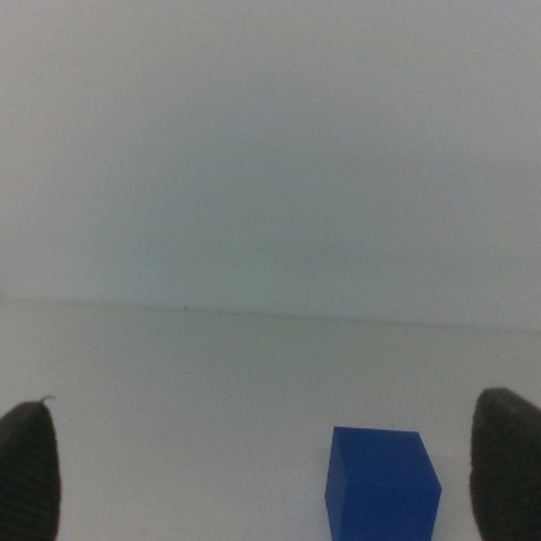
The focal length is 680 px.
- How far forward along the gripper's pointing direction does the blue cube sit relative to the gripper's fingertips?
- Ignoring sideways offset, the blue cube is ahead of the fingertips along the gripper's pointing direction by 186 mm.
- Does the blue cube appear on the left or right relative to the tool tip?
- Compared with the jaws, the blue cube is off to the right.
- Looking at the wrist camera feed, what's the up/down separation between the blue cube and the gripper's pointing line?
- The gripper's vertical error to the blue cube, expressed in its own frame, is 157 mm down.
